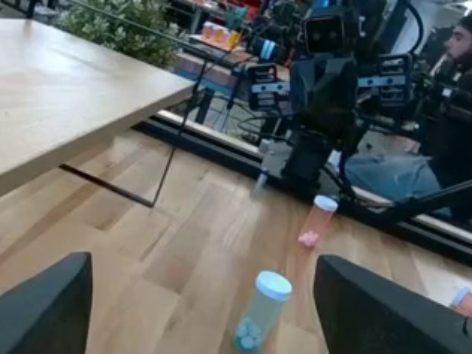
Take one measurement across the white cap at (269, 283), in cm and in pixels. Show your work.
Physical size ≈ 2.6 cm
Edges: (257, 277), (290, 294)
Size in the image = √((290 − 257)² + (294 − 277)²) = 37 px
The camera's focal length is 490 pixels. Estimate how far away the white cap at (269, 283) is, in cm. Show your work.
Depth = focal length × physical size / size in the image = 490 × 2.6 / 37 = 34.4 cm
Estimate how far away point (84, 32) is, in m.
0.61
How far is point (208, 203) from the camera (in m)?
0.61
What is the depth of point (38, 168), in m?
0.21
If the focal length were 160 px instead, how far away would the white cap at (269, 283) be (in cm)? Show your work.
Depth = focal length × physical size / size in the image = 160 × 2.6 / 37 = 11.2 cm
